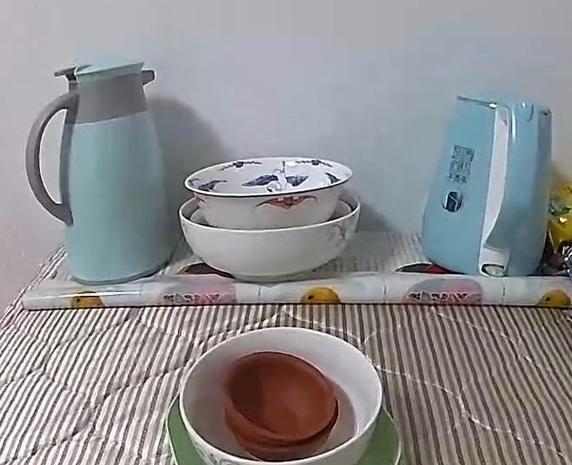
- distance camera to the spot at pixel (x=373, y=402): 30.5 cm
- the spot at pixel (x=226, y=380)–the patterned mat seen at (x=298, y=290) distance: 21.9 cm
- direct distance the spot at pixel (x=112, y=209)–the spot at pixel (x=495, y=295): 41.5 cm
